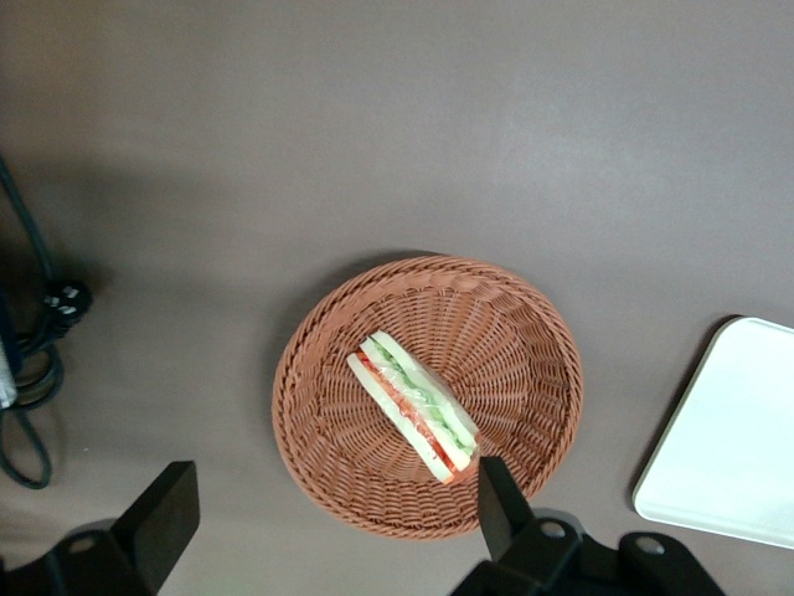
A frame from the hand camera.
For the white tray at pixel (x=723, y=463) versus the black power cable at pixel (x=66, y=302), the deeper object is the white tray.
